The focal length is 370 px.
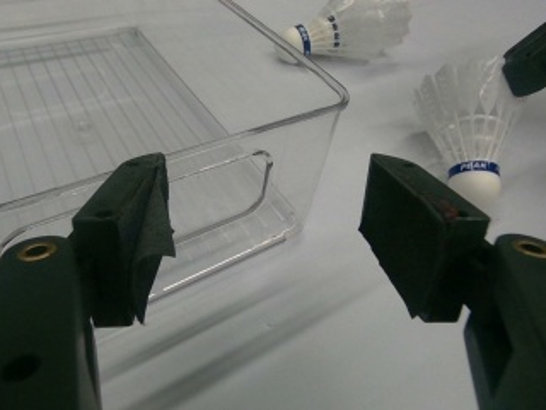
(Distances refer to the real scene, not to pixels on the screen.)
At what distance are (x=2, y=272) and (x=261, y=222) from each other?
13.7 cm

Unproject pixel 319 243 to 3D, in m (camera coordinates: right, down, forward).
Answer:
(0.024, 0.020, 0.192)

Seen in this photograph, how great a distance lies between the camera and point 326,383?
0.482ft

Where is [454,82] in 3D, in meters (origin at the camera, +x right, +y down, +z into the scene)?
(0.104, -0.070, 0.219)

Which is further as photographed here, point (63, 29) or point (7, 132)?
point (63, 29)

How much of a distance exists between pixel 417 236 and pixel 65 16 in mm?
367

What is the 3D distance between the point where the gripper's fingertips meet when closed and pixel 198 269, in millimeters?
78

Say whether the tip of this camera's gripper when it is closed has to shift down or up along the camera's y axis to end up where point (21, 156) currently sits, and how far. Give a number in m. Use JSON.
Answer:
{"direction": "up", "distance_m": 0.023}

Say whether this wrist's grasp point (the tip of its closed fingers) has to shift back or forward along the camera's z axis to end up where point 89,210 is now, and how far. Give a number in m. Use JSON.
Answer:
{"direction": "back", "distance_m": 0.034}

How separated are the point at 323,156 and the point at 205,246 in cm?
7.1

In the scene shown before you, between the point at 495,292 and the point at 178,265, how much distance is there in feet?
0.43

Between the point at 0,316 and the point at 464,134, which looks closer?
the point at 0,316

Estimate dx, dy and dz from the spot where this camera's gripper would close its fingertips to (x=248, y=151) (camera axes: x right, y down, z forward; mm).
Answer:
(-6, -14, 19)

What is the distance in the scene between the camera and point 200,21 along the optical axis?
0.35m

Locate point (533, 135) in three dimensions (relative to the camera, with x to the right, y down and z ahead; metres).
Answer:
(0.193, -0.051, 0.287)

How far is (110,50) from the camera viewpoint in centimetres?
29.0

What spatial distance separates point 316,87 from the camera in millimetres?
291

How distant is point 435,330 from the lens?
0.17 meters

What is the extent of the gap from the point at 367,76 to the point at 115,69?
203mm

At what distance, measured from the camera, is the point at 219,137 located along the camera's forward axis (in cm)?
23.6

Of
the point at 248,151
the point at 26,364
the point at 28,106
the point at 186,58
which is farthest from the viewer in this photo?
the point at 186,58

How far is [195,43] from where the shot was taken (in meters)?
0.32

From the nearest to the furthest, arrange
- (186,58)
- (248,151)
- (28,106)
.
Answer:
(248,151) < (28,106) < (186,58)

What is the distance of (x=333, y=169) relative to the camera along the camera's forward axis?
231 millimetres

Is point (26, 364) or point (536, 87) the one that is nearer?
point (26, 364)

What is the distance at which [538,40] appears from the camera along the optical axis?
0.21 m

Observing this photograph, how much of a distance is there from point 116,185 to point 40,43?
27.8 centimetres
